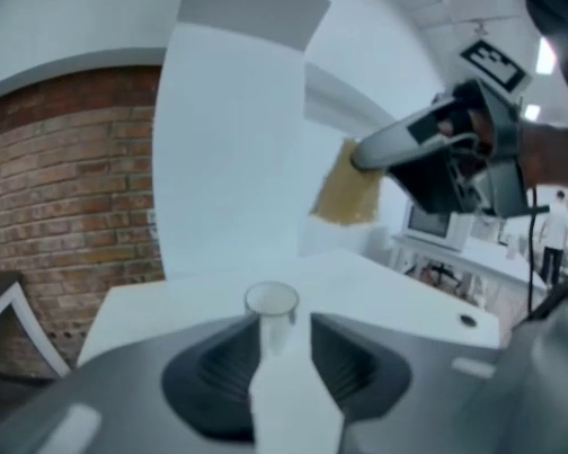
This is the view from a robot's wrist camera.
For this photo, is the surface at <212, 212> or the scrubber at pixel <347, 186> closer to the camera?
the scrubber at pixel <347, 186>

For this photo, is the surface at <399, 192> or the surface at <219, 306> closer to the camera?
the surface at <219, 306>

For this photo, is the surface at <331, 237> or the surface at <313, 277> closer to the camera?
the surface at <313, 277>

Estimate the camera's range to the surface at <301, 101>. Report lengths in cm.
roughly 45.9 cm

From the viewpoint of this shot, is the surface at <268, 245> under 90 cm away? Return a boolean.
true

